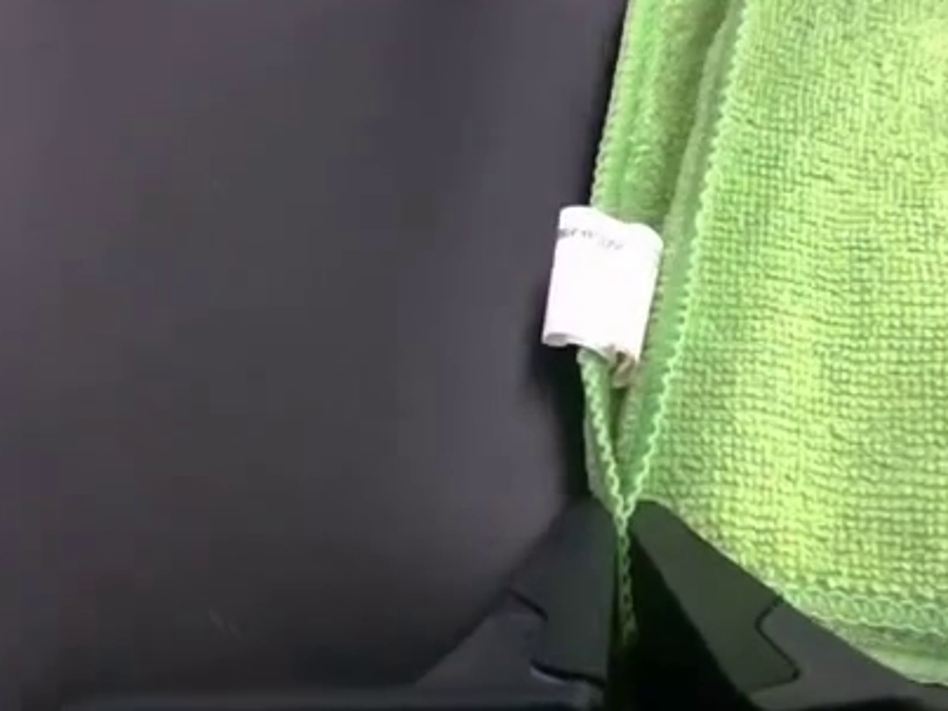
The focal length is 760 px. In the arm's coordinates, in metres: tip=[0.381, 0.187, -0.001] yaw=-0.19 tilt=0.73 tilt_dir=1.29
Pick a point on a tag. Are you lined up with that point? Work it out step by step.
Tag: pixel (603, 286)
Going straight down, the gripper lands at: (615, 532)
Offset right in the picture: about -0.003 m
Offset up in the picture: about 0.036 m
Picture right, in the arm's axes = (cos(yaw), sin(yaw)) = (cos(-0.19), sin(-0.19)) = (0.982, -0.189)
Picture up, in the arm's axes = (-sin(yaw), cos(yaw)) = (0.189, 0.982)
Move = offset right * picture right + offset up * picture up = -0.003 * (0.982, -0.189) + 0.036 * (0.189, 0.982) = (0.004, 0.036) m
Target = tip + move = (0.381, 0.187) + (0.004, 0.036) = (0.385, 0.223) m
Distance to move = sqrt(0.004^2 + 0.036^2) = 0.036 m
Lined up (within 0.02 m)? 0.036 >= 0.02, so no
